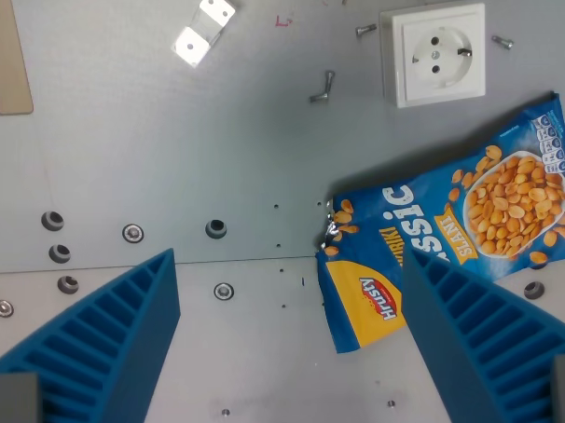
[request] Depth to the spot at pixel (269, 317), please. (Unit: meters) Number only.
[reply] 0.594
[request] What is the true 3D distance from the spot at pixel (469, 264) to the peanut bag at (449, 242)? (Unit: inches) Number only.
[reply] 1.4
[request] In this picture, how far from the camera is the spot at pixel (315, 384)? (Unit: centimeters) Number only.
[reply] 63.3
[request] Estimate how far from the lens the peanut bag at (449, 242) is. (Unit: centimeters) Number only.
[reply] 51.4
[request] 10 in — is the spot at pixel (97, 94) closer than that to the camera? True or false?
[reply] False
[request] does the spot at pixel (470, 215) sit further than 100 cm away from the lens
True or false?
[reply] False
